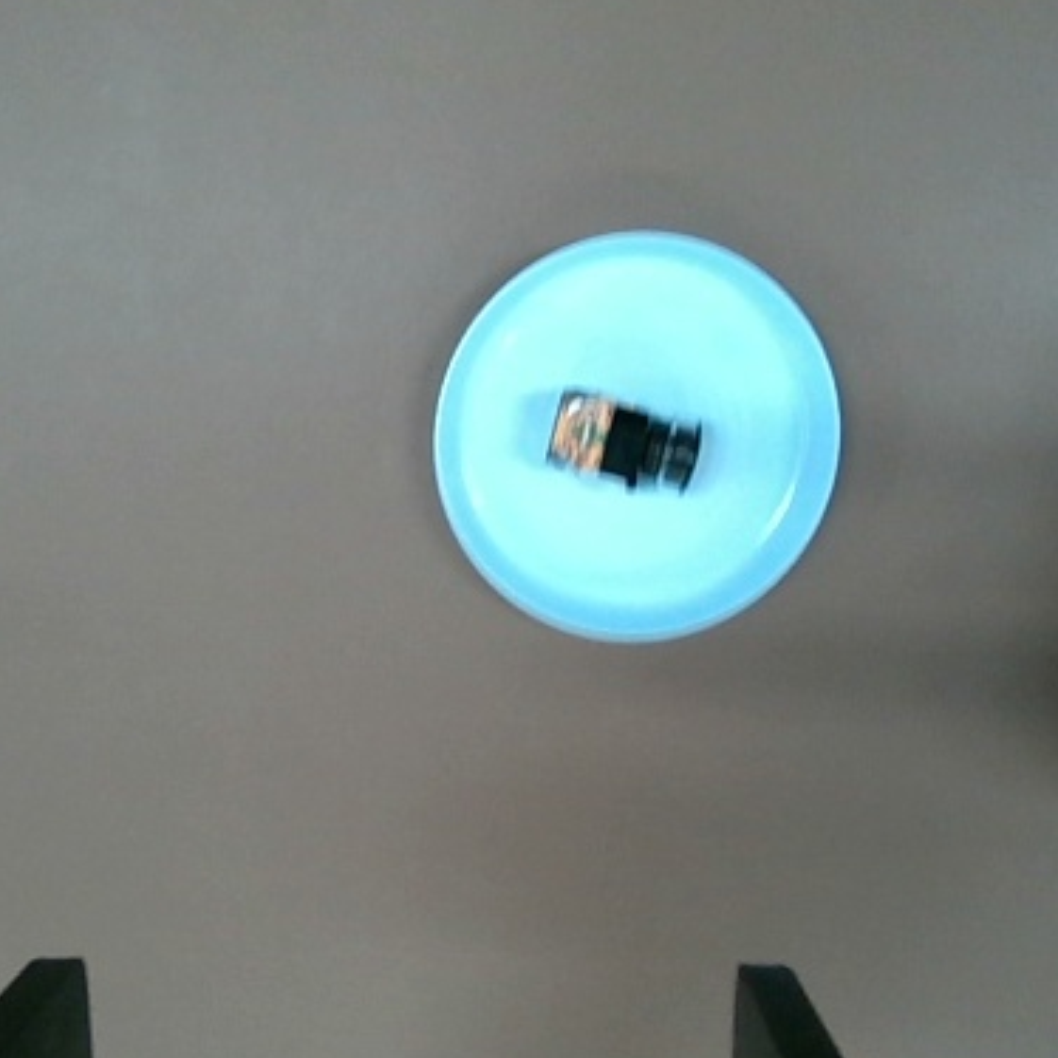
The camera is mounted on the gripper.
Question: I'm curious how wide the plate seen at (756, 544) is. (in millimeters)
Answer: For the plate seen at (756, 544), the width is 187 millimeters.

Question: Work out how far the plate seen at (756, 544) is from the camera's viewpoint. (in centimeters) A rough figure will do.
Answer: The estimated depth of the plate seen at (756, 544) from the camera is 52 centimeters.

